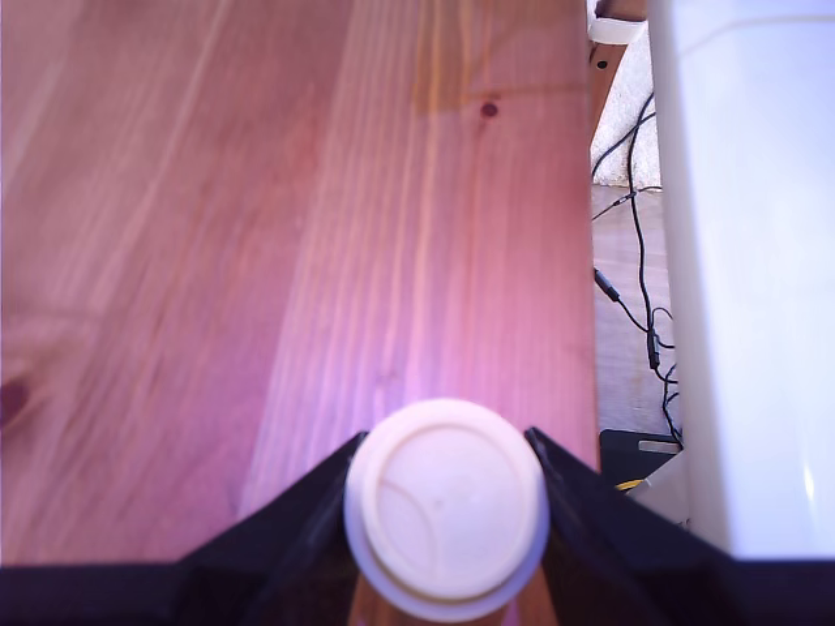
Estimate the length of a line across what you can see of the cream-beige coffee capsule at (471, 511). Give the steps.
Actual span ≈ 3.5 cm
Opposite edges: (345, 511), (548, 511)
Span in pixels = 548 − 345 = 203 px
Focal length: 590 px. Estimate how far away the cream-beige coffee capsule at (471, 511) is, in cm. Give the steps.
Distance = focal length × actual span / span in pixels = 590 × 3.5 / 203 = 10.2 cm
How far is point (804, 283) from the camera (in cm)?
16.3
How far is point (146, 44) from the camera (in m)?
0.200
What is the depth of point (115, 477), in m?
0.141
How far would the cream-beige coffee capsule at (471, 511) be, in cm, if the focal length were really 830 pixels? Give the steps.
Distance = focal length × actual span / span in pixels = 830 × 3.5 / 203 = 14.3 cm
